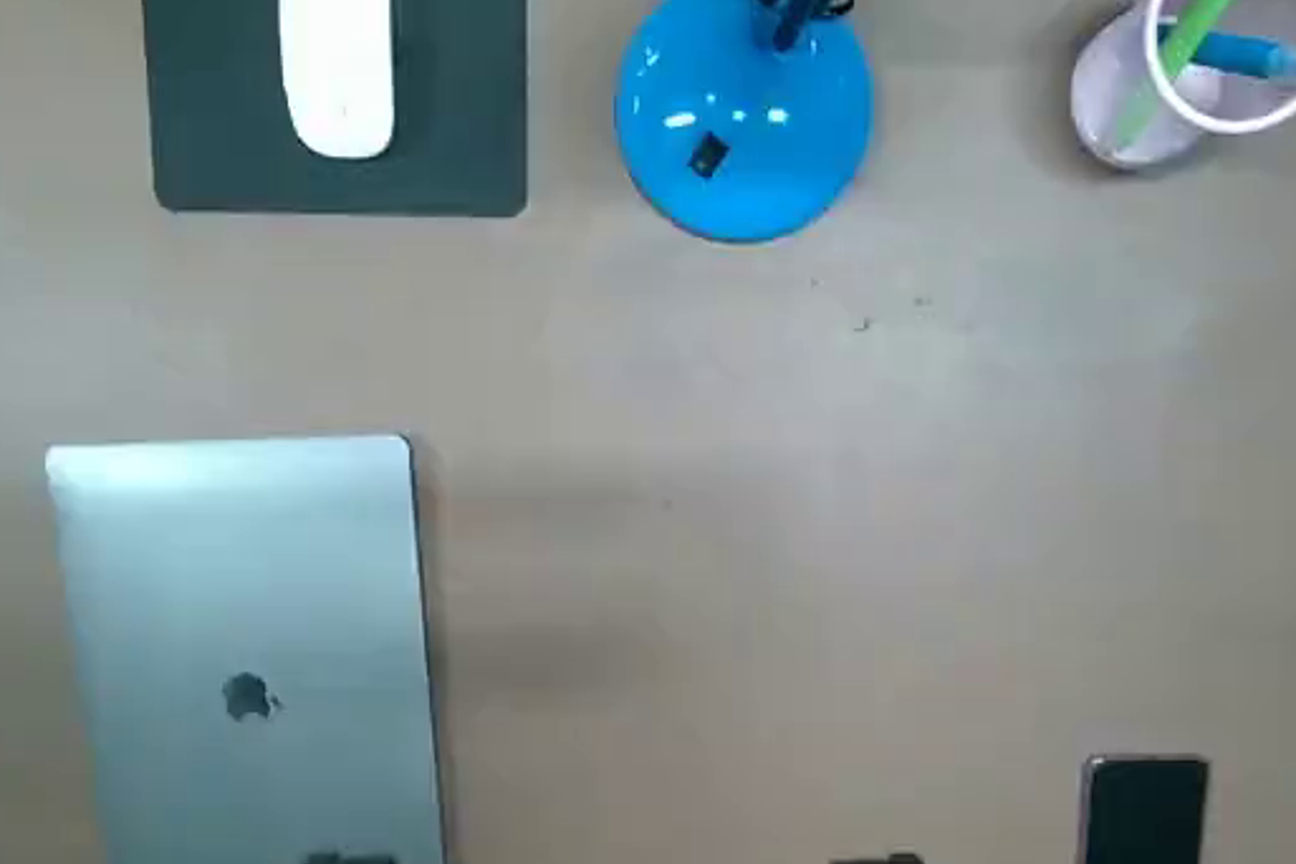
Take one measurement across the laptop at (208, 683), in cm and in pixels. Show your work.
Actual size ~ 21.3 cm
Endpoints: (81, 695), (426, 665)
Apparent size = sqrt((426 - 81)**2 + (695 - 665)**2) = 346 px
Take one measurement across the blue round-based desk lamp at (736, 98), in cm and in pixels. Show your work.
Actual size ~ 13.5 cm
Endpoints: (617, 98), (870, 98)
Apparent size = 870 - 617 = 253 px
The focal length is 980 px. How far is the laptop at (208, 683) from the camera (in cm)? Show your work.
Depth = focal length * actual size / apparent size = 980 * 21.3 / 346 = 60.3 cm
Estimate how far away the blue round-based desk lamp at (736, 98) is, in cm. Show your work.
Depth = focal length * actual size / apparent size = 980 * 13.5 / 253 = 52.3 cm
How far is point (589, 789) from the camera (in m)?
0.60
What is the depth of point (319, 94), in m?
0.51
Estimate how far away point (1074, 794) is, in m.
0.60
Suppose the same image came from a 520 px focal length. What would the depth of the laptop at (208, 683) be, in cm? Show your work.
Depth = focal length * actual size / apparent size = 520 * 21.3 / 346 = 32.0 cm
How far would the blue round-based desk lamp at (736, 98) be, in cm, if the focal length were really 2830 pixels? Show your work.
Depth = focal length * actual size / apparent size = 2830 * 13.5 / 253 = 151.0 cm
